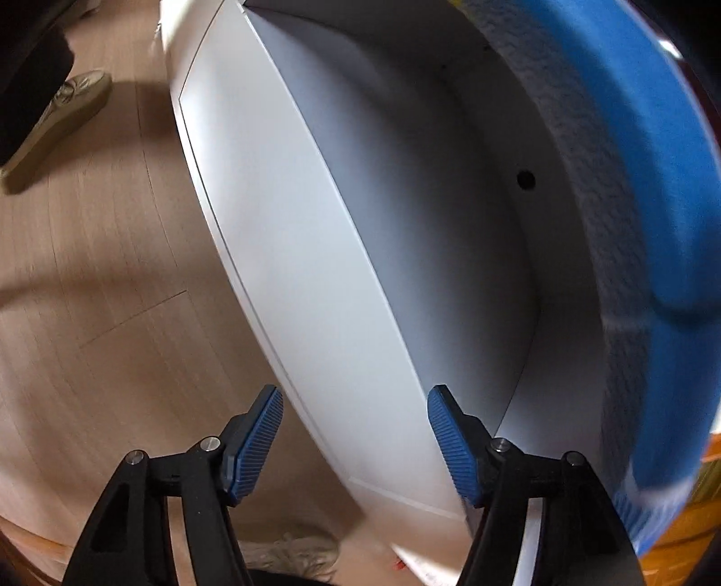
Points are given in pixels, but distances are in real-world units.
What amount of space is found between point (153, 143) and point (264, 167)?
0.314 meters

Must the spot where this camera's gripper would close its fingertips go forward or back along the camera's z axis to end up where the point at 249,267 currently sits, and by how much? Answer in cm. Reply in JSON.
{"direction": "forward", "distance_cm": 7.4}

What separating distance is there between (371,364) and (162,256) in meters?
0.298

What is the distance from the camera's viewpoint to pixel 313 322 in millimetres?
179

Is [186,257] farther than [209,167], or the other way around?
[186,257]

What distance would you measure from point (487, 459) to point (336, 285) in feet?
0.379

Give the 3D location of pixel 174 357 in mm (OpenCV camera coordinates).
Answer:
(-219, 53, 278)

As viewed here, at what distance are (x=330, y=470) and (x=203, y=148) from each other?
1.482 ft

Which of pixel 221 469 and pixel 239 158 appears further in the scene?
pixel 239 158

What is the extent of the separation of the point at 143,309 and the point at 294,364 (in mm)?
213

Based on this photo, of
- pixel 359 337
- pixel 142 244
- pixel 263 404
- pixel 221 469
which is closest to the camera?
pixel 221 469

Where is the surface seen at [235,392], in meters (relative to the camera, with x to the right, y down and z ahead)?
(-0.157, 0.102, 0.321)

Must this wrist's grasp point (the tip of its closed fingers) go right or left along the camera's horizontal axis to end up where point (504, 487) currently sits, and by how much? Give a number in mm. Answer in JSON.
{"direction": "right", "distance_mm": 35}

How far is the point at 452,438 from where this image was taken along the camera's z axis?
0.081 metres

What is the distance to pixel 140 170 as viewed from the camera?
0.845ft

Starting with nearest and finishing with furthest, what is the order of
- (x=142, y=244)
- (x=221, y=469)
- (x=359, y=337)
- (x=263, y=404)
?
(x=221, y=469) < (x=263, y=404) < (x=359, y=337) < (x=142, y=244)

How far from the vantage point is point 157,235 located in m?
0.277

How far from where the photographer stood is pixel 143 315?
25.8 centimetres

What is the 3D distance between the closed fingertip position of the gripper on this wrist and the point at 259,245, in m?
0.122

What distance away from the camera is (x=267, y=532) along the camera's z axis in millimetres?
301

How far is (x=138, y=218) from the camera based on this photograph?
0.259 m

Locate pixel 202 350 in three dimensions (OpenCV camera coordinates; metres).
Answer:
(-0.191, 0.046, 0.303)

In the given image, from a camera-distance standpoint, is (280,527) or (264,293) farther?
(280,527)

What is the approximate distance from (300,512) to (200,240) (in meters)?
0.421

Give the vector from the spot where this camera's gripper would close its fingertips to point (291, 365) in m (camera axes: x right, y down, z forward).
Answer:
(-0.056, 0.007, 0.093)

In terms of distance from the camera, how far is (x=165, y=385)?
0.868 ft

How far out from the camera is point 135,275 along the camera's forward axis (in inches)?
10.03
